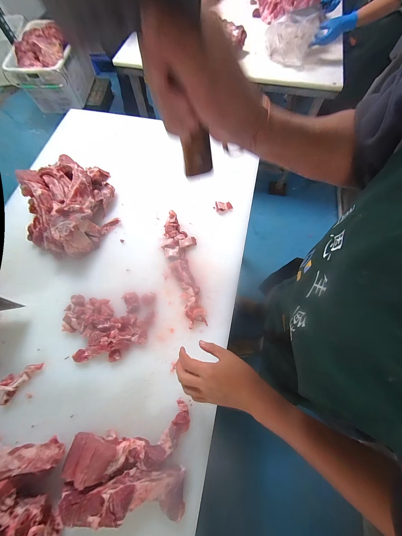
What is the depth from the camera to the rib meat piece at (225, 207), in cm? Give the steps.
Edges: (215, 207), (232, 207)
Real size parallel to the image plane ≈ 5.5 cm
Apparent size = 232 - 215 = 17 px
Focal length ≈ 200 px
Distance = focal length · real size / apparent size = 200 · 5.5 / 17 = 64.7 cm
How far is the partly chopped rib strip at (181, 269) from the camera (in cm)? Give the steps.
Edges: (173, 211), (189, 328)
Real size parallel to the image plane ≈ 33.1 cm
Apparent size = √((189 - 173)² + (328 - 211)²) = 118 px
Distance = focal length · real size / apparent size = 200 · 33.1 / 118 = 56.1 cm
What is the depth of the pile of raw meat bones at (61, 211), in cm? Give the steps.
Edges: (20, 190), (115, 190)
Real size parallel to the image plane ≈ 27.4 cm
Apparent size = 115 - 20 = 95 px
Distance = focal length · real size / apparent size = 200 · 27.4 / 95 = 57.7 cm
